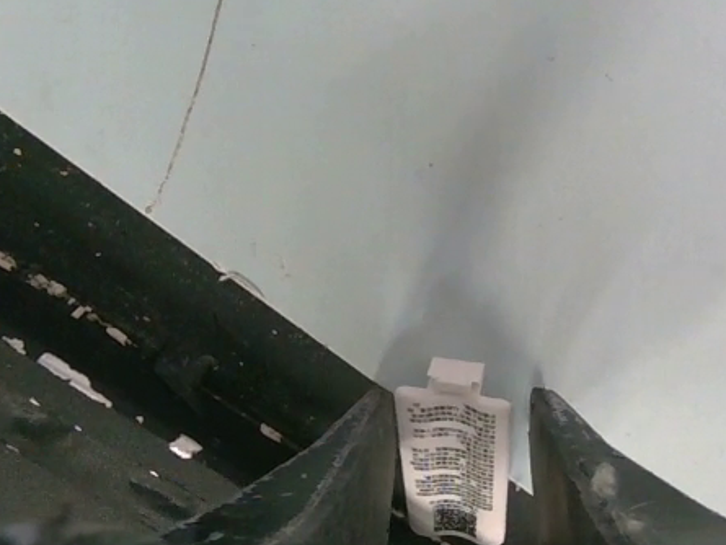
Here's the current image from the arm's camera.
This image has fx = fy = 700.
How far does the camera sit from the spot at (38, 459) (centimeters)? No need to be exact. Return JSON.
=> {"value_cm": 15}
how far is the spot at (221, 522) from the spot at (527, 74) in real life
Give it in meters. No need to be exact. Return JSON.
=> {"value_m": 0.10}
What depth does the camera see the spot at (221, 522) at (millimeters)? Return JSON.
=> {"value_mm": 75}
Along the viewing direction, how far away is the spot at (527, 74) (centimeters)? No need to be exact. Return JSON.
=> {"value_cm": 13}
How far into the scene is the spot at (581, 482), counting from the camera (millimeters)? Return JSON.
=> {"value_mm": 86}
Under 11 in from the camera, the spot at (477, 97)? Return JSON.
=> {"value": true}
